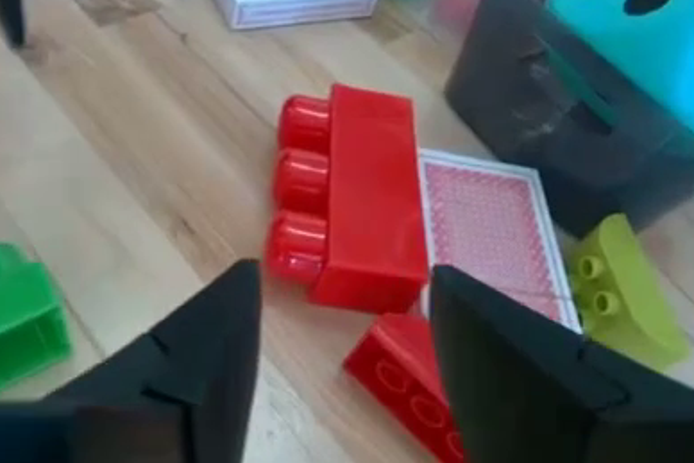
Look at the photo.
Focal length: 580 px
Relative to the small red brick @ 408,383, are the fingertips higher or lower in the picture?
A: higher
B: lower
A
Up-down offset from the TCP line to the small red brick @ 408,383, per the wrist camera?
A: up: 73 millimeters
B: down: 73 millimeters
B
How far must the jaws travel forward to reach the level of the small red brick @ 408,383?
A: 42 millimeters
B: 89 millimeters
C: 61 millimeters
C
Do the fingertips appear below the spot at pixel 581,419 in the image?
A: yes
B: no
B
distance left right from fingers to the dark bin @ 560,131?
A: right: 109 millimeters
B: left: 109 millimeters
A
